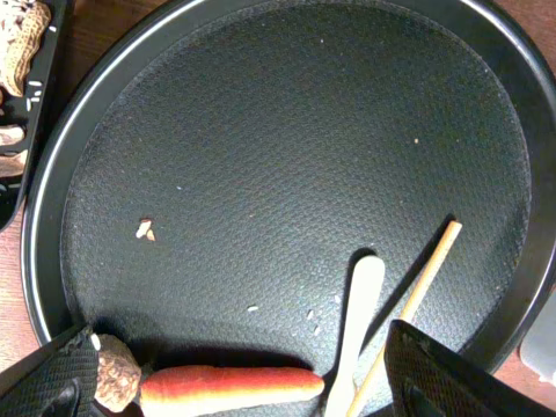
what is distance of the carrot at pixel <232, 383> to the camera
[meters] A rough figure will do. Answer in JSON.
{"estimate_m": 0.25}

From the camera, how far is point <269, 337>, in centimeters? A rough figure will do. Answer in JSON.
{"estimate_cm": 27}

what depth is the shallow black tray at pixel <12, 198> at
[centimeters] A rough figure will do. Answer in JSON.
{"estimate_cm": 19}

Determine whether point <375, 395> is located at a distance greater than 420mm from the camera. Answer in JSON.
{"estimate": false}

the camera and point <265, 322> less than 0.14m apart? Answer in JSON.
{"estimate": false}

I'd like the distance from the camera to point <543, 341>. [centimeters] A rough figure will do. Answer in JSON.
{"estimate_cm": 33}

